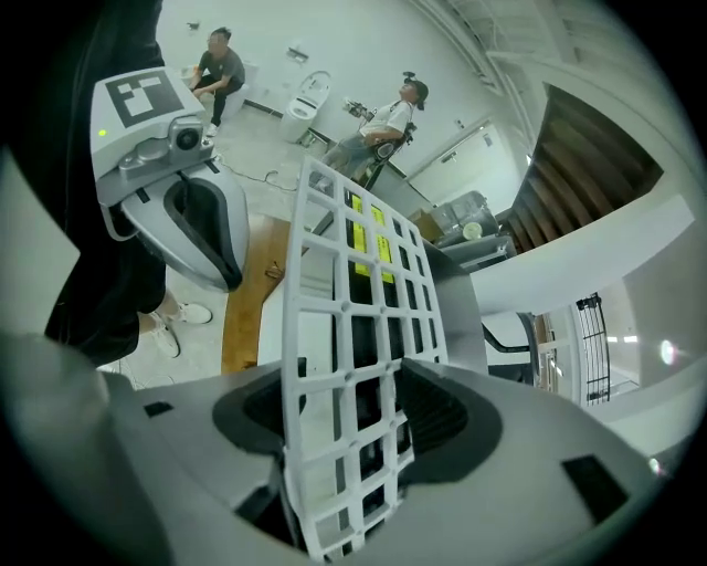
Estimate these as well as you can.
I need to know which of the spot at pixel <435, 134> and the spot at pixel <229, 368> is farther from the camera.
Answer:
the spot at pixel <435, 134>
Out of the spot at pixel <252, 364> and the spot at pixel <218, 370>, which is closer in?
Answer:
the spot at pixel <252, 364>
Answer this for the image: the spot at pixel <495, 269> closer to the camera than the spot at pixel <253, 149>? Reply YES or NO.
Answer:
YES
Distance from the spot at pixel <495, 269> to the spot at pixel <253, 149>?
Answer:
approx. 2669 mm
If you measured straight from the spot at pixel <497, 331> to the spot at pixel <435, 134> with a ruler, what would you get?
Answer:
approx. 3171 mm
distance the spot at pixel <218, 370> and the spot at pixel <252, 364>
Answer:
approx. 742 mm
